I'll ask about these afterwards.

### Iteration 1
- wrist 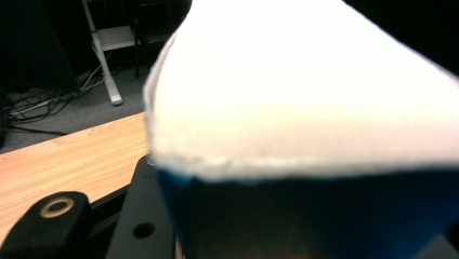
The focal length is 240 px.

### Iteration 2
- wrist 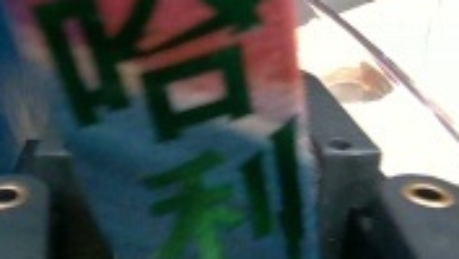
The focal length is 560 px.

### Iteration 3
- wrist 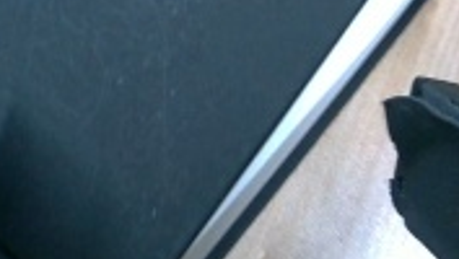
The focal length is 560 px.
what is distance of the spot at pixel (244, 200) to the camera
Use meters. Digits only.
0.14
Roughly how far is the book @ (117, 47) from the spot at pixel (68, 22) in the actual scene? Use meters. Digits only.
0.01
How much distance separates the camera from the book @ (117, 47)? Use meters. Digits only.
0.10
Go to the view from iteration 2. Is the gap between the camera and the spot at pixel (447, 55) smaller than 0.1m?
No
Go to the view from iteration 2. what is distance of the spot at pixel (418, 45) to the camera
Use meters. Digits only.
0.28
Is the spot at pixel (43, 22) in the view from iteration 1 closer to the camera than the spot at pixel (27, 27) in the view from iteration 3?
No
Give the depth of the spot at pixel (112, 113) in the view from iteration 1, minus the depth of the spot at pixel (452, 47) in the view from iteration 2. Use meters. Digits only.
1.24
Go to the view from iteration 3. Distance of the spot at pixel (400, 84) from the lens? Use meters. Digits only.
0.16
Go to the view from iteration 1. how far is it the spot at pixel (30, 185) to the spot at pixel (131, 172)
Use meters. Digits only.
0.13
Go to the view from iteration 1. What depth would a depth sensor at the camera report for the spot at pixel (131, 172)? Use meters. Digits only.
0.32
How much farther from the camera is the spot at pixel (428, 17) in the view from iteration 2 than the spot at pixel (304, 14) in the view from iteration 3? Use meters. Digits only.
0.17
